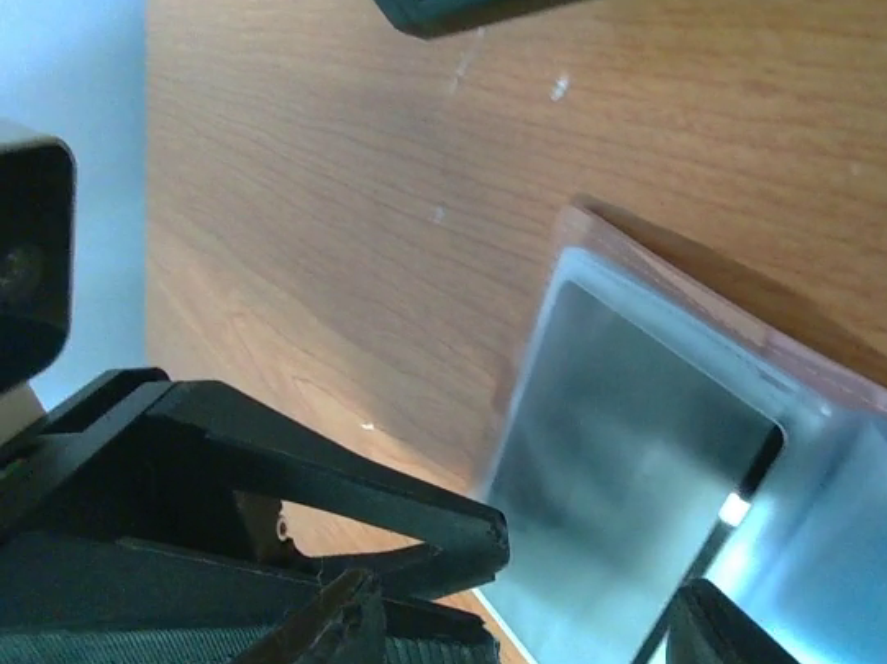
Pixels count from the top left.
What horizontal-and-vertical displacement aligns the gripper with the dark card near (633, 427)?
Answer: It needs 0.019 m to the right and 0.008 m up.
What translation, sideways and vertical only, points the jaws at the card holder near (886, 550)?
Answer: Correction is 0.050 m to the right and 0.010 m up.
0.07 m forward along the gripper axis — would that still leave it short of the dark card near (633, 427)? Reply YES or NO.
Answer: NO
